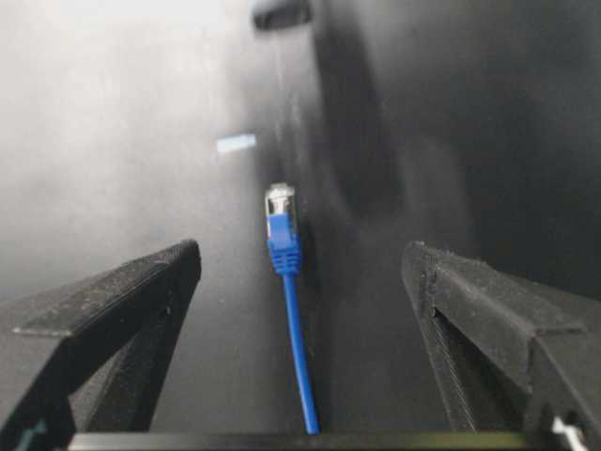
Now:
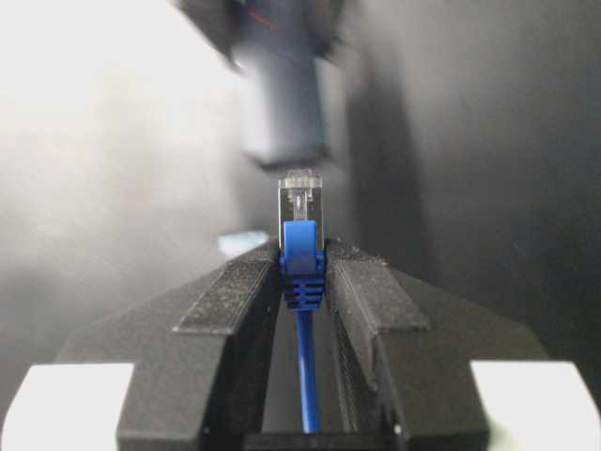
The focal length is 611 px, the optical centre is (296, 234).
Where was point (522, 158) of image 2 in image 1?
[480, 57]
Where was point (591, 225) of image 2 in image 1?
[538, 106]
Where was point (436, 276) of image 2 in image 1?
[409, 152]
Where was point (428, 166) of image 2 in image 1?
[402, 67]
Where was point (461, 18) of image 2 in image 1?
out of view
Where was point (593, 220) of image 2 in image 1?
[539, 102]
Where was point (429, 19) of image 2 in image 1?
out of view
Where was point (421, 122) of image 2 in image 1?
[395, 33]
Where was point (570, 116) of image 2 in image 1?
[519, 22]
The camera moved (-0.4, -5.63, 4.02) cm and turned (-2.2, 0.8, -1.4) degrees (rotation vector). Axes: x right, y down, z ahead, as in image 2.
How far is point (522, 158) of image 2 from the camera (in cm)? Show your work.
In image 1: (480, 57)
Lens distortion: small
Without the rotation = (480, 57) rotated by (2.2, -0.8, 1.4) degrees = (477, 37)
Disparity in y = 37 - 158 = -121 px
Pixels from centre = 37 - 234 = -197 px
Depth = (focal length * move down - pixels from centre * move ahead) / disparity = (611 * (-5.63) - (-197) * 4.02) / (-121) = (-3439.93 - (-791.94)) / (-121) = -2647.99 / (-121) = 21.9 cm
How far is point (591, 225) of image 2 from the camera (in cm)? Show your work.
In image 1: (538, 106)
Lens distortion: small
Without the rotation = (538, 106) rotated by (2.2, -0.8, 1.4) degrees = (534, 88)
Disparity in y = 88 - 225 = -137 px
Pixels from centre = 88 - 234 = -146 px
Depth = (focal length * move down - pixels from centre * move ahead) / disparity = (611 * (-5.63) - (-146) * 4.02) / (-137) = (-3439.93 - (-586.92)) / (-137) = -2853.01 / (-137) = 20.8 cm
